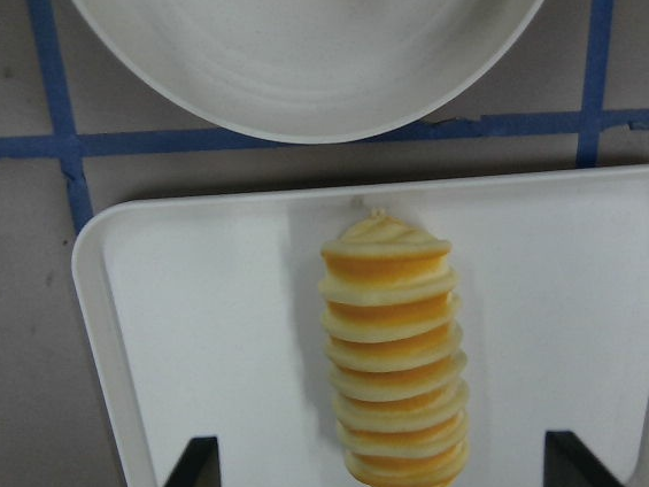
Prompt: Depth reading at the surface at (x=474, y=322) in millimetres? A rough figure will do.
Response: 277

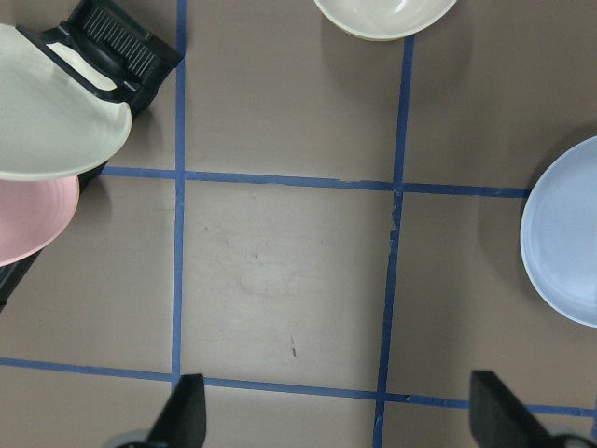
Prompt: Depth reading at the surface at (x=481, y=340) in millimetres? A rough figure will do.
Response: 486

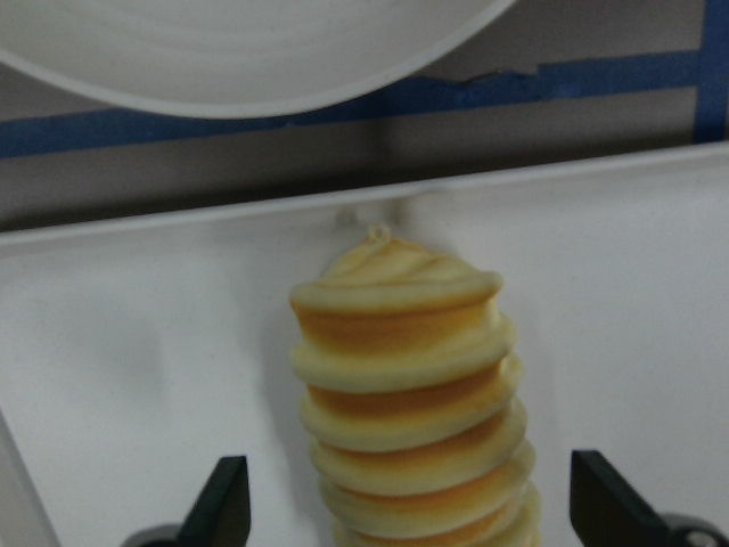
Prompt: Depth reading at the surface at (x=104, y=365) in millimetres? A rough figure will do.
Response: 172

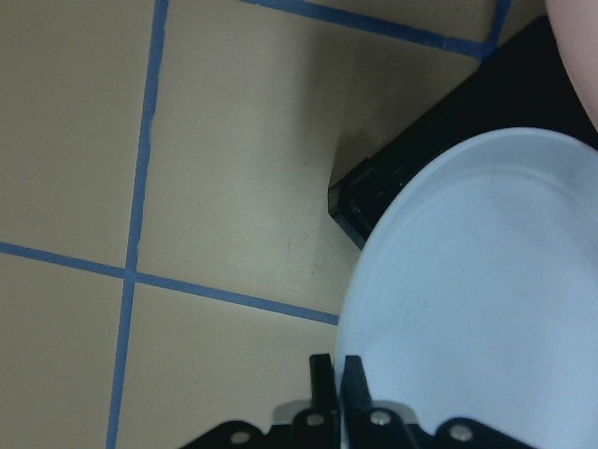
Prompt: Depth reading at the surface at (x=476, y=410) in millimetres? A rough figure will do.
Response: 196

